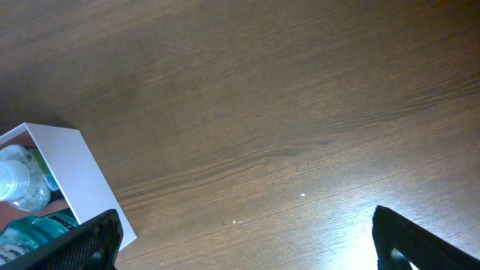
Q1. Would the bottle at [27, 180] remain out ahead of the end effector after it moves 20 centimetres forward?
A1. no

Q2. Compute the lateral displacement of the bottle at [27, 180] from the center of the fingertips. Round it. Spell it out.
A2. twenty-three centimetres left

